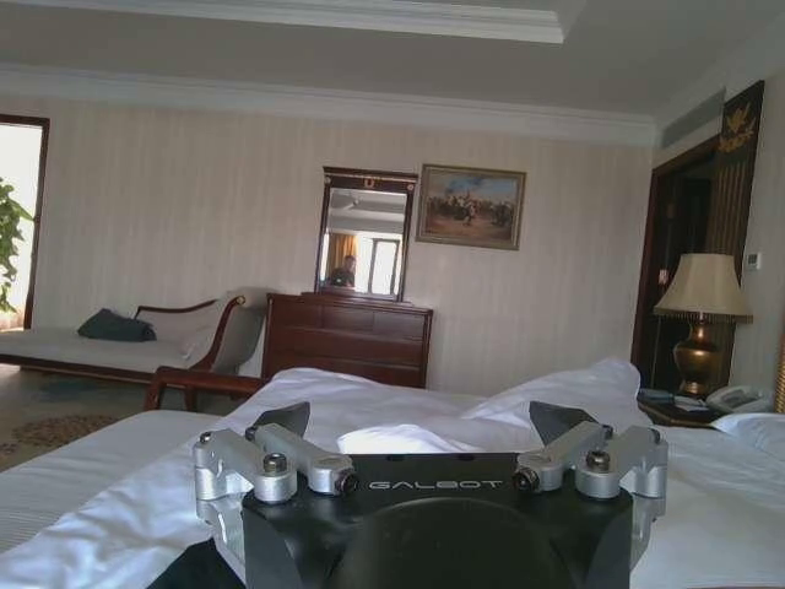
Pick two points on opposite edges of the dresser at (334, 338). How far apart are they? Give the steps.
Real size ≈ 110.1 cm
Edges: (265, 336), (428, 342)
Apparent size = √((428 - 265)² + (342 - 336)²) = 163 px
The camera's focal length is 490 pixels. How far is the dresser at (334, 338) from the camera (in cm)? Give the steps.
Depth = focal length × real size / apparent size = 490 × 110.1 / 163 = 331.0 cm
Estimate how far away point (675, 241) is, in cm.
334.1
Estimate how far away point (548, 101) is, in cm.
344.4
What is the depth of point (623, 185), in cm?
356.1
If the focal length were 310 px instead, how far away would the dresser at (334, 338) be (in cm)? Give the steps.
Depth = focal length × real size / apparent size = 310 × 110.1 / 163 = 209.4 cm
